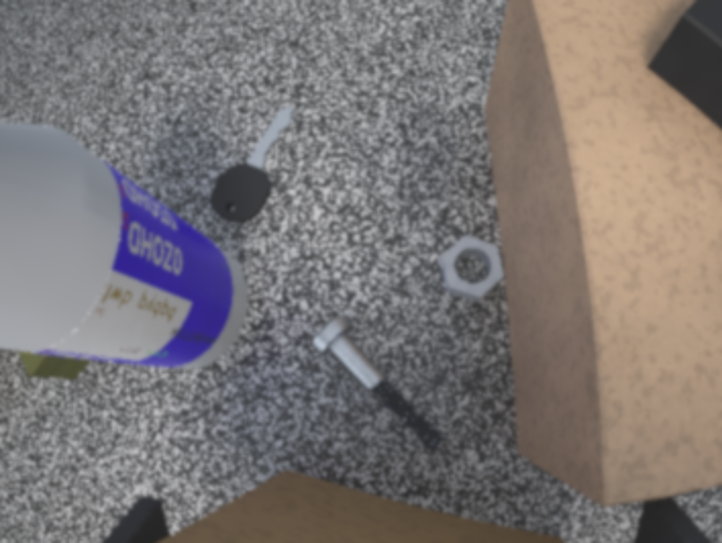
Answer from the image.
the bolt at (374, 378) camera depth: 15.0cm
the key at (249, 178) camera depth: 18.4cm
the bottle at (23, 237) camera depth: 7.1cm
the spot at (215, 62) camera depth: 20.7cm
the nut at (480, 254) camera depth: 16.2cm
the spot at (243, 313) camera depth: 17.1cm
